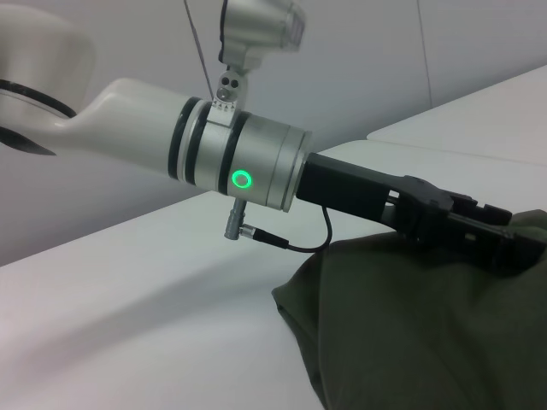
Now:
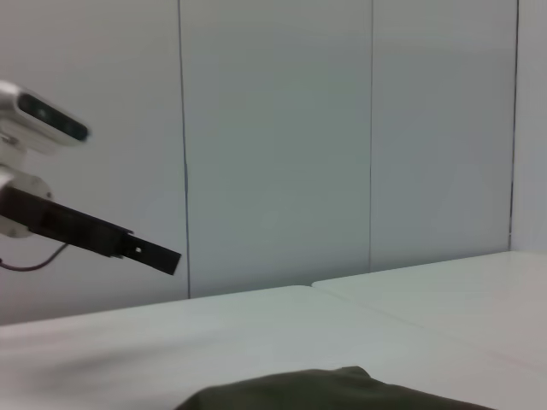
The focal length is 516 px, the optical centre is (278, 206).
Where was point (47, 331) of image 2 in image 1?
[95, 244]
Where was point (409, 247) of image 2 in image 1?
[475, 68]
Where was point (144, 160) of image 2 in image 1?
[147, 36]
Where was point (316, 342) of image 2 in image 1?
hidden
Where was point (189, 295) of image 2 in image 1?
hidden
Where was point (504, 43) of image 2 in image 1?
out of view
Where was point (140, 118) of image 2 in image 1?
out of view
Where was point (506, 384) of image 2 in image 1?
out of view
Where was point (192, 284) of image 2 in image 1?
hidden
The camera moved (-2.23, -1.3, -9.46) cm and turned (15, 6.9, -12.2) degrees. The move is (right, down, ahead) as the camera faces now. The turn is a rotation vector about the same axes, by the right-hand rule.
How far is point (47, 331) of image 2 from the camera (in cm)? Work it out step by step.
Same point in image 1: (95, 244)
Lens distortion: small
Corrected for the turn = (95, 244) rotated by (-15, -6.9, 12.2) degrees = (-9, 339)
Disparity in x = -9 - 47 = -56 px
Pixels from centre = -9 - 278 = -287 px
Depth = (focal length · move right - pixels from centre · move ahead) / disparity = (516 · (-2.23) - (-287) · (-9.46)) / (-56) = (-1150.68 - 2715.02) / (-56) = -3865.7 / (-56) = 69.0 cm
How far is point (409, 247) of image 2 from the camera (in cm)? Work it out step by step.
Same point in image 1: (475, 68)
Lens distortion: small
Corrected for the turn = (475, 68) rotated by (-15, -6.9, 12.2) degrees = (412, 243)
Disparity in y = 243 - 247 = -4 px, too small to triangulate
Depth ≈ 112.2 cm
